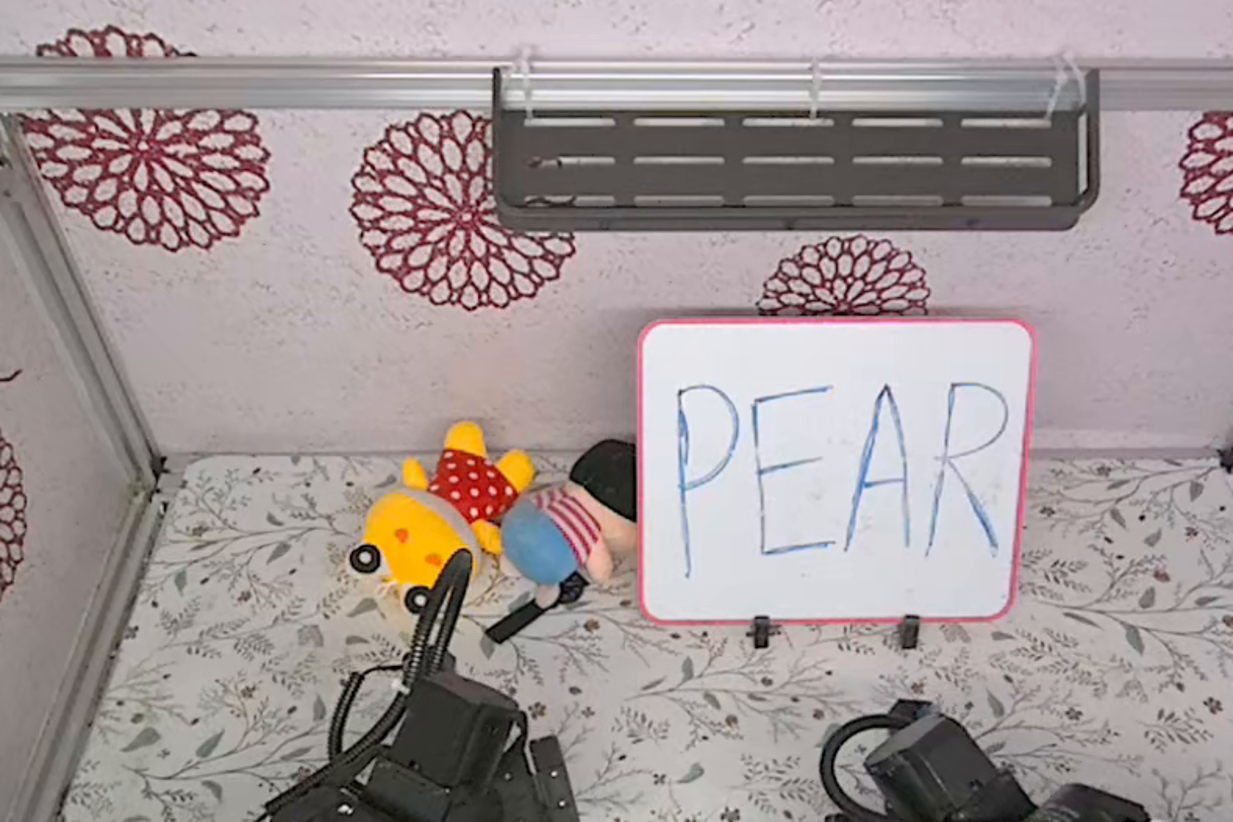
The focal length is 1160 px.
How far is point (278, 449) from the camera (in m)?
1.261
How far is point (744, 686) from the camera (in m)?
1.061
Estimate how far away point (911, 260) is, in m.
1.108
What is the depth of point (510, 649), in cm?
108.8
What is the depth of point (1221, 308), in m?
1.142
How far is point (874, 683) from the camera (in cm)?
106.7
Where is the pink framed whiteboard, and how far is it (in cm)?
(789, 469), 103.4 cm
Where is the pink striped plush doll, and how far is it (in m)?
(585, 524), 1.088 m
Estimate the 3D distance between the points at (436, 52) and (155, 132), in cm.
26.1
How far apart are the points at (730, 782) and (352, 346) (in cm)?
57.5
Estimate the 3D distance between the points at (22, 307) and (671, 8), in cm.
64.2
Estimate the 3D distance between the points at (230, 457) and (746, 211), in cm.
64.1
